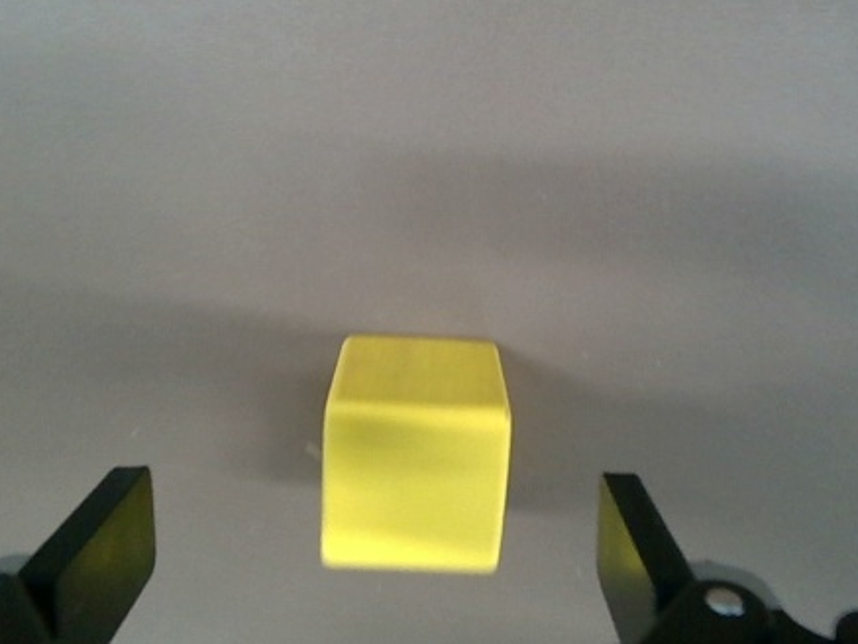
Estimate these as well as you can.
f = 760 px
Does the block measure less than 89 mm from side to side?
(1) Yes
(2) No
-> 1
